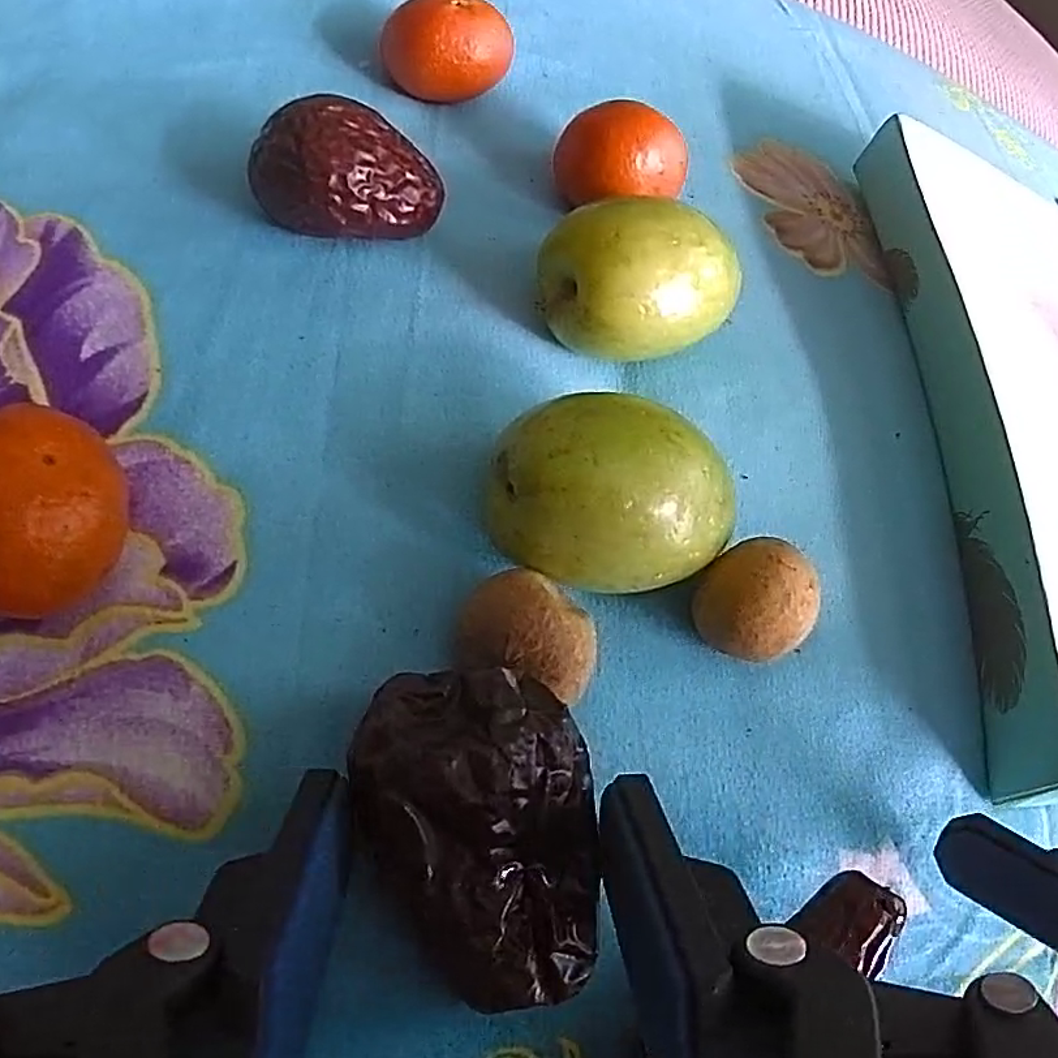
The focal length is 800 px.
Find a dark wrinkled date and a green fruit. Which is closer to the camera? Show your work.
Dark wrinkled date: at (471, 766), depth ≈ 10.8 cm
Green fruit: at (609, 495), depth ≈ 13.1 cm
Comparison: 10.8 < 13.1
Closer to the camera: dark wrinkled date
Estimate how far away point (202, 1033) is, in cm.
6.8
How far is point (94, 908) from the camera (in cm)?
10.9
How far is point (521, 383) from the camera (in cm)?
16.7
